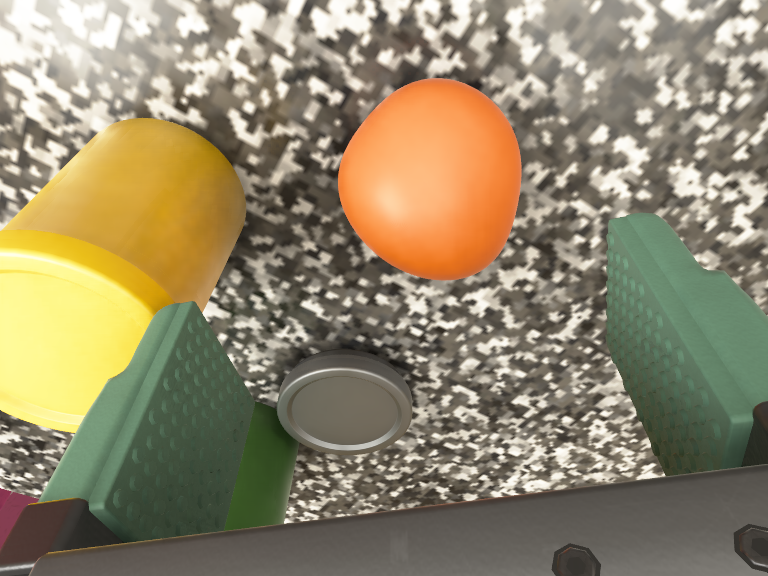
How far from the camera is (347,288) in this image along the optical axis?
0.753 ft

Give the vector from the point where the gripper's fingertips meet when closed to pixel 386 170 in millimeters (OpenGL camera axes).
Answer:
(-5, 40, -13)

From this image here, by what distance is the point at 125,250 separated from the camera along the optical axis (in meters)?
0.135

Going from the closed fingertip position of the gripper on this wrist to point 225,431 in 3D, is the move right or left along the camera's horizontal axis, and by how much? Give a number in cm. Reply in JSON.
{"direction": "left", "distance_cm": 4.3}

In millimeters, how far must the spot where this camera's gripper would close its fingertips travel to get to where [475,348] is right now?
126

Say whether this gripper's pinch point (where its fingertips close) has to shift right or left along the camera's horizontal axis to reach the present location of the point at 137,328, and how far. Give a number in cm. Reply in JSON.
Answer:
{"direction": "left", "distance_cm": 6.6}

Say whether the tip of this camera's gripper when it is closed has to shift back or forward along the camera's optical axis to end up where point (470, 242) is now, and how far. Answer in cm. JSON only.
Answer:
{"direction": "forward", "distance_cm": 2.0}

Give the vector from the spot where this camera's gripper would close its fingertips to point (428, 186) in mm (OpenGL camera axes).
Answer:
(6, 35, -12)

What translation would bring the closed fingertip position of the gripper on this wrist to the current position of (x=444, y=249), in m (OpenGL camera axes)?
(0.011, 0.019, -0.018)

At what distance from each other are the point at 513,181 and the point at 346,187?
0.048 m

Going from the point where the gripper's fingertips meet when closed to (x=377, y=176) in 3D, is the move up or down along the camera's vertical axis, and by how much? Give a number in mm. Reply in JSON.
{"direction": "up", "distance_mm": 38}

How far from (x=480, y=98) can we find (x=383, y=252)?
51 millimetres

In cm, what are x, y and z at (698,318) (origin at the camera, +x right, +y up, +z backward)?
(4.9, -0.5, -8.5)

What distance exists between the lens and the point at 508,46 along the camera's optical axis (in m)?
0.169

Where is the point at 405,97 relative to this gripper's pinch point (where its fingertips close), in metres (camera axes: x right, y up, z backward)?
(0.000, 0.061, -0.019)

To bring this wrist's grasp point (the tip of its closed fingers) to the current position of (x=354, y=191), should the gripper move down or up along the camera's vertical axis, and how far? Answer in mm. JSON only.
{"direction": "up", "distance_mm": 35}

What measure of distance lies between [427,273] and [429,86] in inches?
2.07

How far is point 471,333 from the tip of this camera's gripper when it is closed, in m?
0.119

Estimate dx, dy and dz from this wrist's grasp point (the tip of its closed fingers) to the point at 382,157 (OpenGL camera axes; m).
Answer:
(-0.006, 0.043, -0.014)

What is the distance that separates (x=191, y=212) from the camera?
0.531ft
